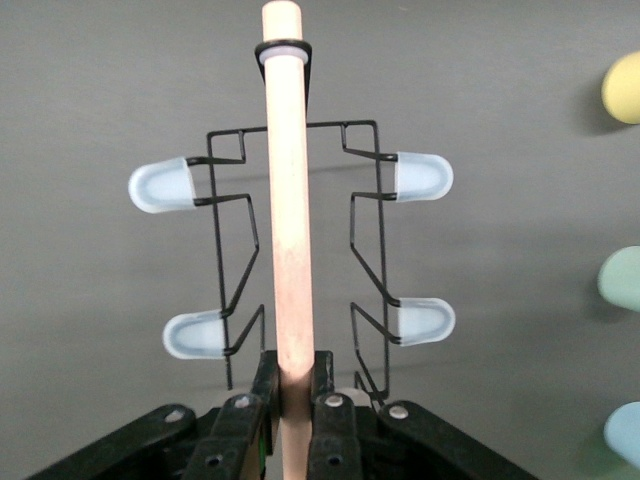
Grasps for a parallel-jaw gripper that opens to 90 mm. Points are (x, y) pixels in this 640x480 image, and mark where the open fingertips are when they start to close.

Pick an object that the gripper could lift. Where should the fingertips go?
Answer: [[345, 166], [346, 108]]

